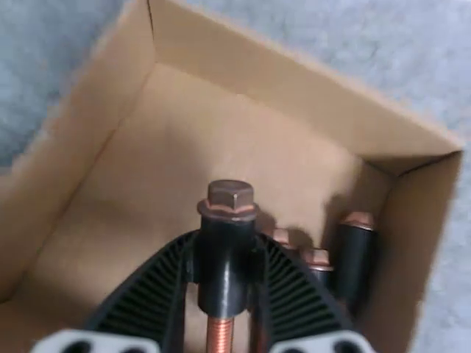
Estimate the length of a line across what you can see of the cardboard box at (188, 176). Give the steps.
Actual size ~ 17.8 cm
Opposite edges: (4, 176), (456, 176)
Size in the image = 456 - 4 = 452 px
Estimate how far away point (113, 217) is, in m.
0.167
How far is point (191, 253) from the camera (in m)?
0.114
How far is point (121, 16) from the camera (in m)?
0.138
